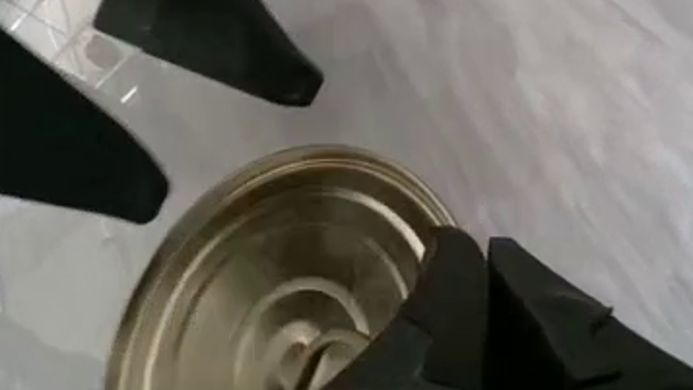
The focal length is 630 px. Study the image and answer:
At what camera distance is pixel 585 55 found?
0.469ft

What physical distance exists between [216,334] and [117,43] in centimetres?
17.7

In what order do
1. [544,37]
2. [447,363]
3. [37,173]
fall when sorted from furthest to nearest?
[544,37] → [37,173] → [447,363]

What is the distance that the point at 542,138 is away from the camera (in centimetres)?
14.2

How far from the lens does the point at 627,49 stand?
0.14 meters

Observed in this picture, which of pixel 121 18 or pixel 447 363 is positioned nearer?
pixel 447 363

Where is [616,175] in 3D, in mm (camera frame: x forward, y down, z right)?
(130, -4, 58)

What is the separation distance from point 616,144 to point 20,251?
8.59 inches

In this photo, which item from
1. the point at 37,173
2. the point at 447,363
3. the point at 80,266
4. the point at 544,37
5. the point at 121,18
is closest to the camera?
the point at 447,363

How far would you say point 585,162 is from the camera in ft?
0.44

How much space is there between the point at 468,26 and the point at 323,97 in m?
0.05

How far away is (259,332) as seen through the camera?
127 mm

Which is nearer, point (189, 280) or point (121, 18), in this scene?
point (189, 280)

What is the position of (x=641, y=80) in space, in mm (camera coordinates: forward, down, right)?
(133, -26, 66)

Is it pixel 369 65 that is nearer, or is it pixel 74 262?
pixel 369 65

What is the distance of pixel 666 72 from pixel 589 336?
0.09 m

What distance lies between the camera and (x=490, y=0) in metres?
0.17

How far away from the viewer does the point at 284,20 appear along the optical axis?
0.21m

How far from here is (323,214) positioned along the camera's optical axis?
0.12 metres

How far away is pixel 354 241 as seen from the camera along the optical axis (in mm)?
122

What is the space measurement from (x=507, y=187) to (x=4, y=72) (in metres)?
0.10

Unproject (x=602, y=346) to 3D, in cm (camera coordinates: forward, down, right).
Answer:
(6.6, 1.6, 2.8)

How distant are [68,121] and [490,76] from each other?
95mm
